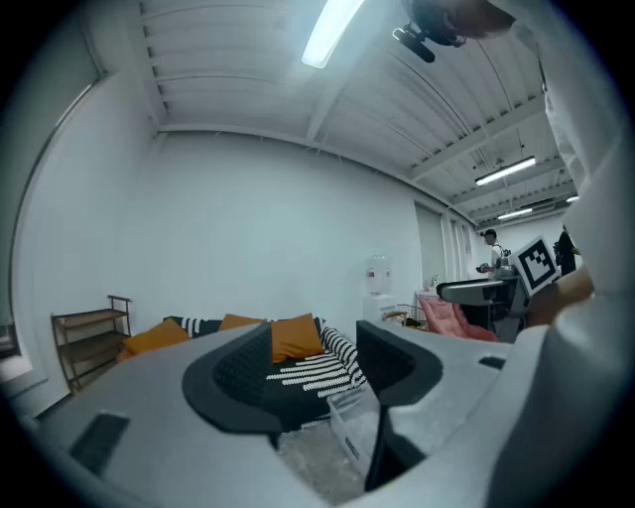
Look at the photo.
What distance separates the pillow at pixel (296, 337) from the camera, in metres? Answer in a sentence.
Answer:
In this image, the depth of the pillow at pixel (296, 337) is roughly 1.1 m.
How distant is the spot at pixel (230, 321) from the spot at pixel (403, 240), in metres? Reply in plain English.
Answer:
Straight-line distance, the spot at pixel (403, 240) to the spot at pixel (230, 321): 2.6 m.
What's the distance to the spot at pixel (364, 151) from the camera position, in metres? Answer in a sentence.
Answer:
Along the camera's viewing axis, the spot at pixel (364, 151) is 1.9 m out.
